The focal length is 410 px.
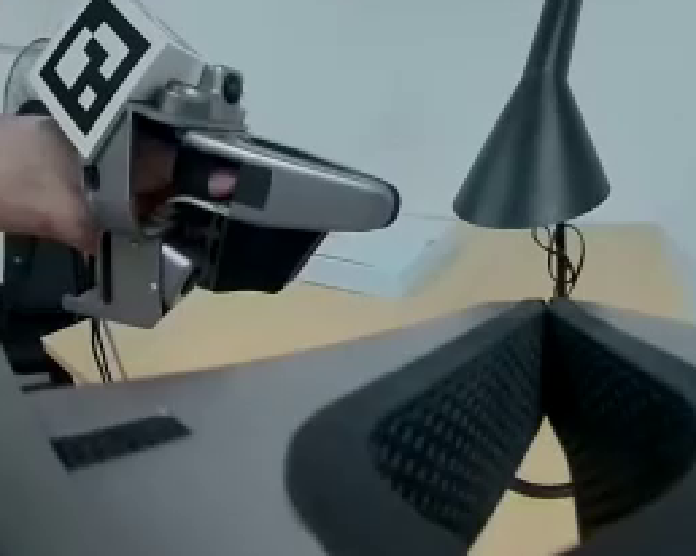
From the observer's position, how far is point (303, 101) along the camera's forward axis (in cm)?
149.0

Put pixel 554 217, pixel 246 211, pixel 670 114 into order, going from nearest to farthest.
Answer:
pixel 246 211
pixel 554 217
pixel 670 114

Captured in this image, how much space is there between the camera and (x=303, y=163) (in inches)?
8.00

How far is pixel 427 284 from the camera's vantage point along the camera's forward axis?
0.868 meters

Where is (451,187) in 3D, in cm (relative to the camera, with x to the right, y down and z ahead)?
(31.5, -27.5, 128.0)

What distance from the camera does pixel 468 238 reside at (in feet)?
3.579

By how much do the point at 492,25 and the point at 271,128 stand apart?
0.943 m

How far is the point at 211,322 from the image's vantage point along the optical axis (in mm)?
811

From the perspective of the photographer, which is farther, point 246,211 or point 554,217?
point 554,217

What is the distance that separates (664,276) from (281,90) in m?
1.428

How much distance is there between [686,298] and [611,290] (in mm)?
145

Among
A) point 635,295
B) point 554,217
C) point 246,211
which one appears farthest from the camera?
point 635,295

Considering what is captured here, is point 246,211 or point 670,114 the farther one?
point 670,114

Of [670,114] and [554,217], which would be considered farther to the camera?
[670,114]

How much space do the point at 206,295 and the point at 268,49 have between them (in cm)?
105.4

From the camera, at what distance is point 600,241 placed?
0.921 meters

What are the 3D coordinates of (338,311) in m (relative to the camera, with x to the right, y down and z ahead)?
(-0.017, 0.059, 0.811)

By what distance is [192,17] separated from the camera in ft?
5.648

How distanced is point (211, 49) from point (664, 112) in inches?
70.82

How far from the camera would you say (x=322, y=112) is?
4.780 ft

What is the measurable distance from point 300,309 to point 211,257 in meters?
0.587

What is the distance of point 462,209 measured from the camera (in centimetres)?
32.9

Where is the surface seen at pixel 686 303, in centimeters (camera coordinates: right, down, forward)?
(56.1, 9.7, 57.9)
